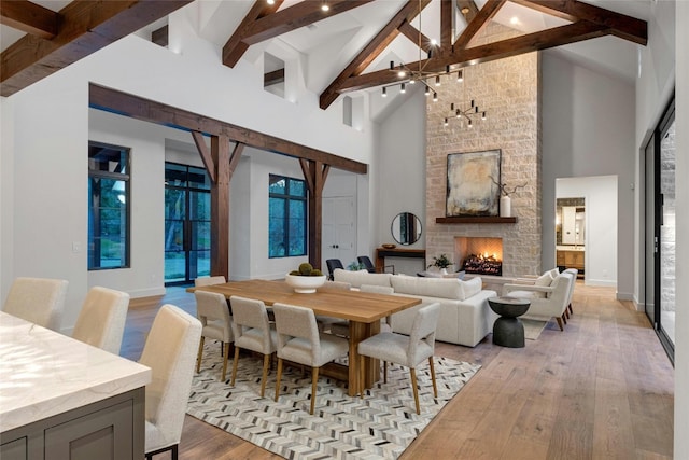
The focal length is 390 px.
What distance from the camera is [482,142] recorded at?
326 inches

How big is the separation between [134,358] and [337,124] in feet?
20.7

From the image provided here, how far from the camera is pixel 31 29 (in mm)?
2457

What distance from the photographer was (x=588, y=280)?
898 cm

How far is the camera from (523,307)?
419 cm

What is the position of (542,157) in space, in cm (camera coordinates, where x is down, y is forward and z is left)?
(-151, 807, -413)

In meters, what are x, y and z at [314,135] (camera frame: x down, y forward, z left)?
(-1.95, 7.96, 0.61)

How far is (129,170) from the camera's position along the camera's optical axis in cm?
691

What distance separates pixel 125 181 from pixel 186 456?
5.94m

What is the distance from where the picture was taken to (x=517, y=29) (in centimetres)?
777

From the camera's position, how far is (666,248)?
461 cm

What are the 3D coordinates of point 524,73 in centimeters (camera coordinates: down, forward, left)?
(-312, 773, -361)

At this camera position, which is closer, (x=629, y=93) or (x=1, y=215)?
(x=1, y=215)

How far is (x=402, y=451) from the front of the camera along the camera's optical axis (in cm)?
229

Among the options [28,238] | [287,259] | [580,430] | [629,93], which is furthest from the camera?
[287,259]

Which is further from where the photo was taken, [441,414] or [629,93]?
[629,93]

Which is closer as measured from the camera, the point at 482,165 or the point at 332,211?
the point at 482,165

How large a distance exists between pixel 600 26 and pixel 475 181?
136 inches

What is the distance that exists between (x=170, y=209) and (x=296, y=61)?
4.25 metres

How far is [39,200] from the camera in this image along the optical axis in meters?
4.14

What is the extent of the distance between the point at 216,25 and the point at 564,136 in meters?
6.79

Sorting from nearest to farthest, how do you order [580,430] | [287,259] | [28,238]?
[580,430], [28,238], [287,259]

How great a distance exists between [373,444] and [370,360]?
888mm
